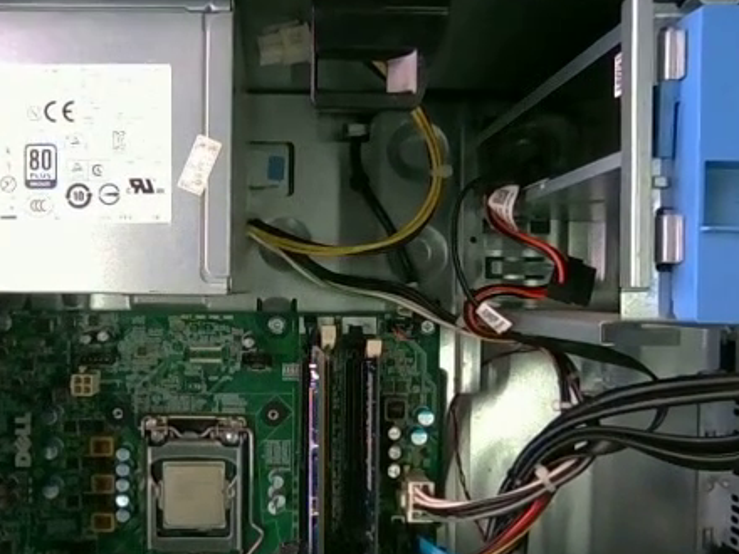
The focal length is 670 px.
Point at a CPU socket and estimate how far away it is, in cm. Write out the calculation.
Pixel: (199, 475)
Endpoints: (196, 415), (196, 553)
Apparent size = 553 - 415 = 138 px
Actual size: about 6.6 cm
Distance = focal length * actual size / apparent size = 670 * 6.6 / 138 = 32.0 cm
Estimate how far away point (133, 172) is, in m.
0.179
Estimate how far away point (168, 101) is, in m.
0.178
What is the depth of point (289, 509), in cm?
32.4
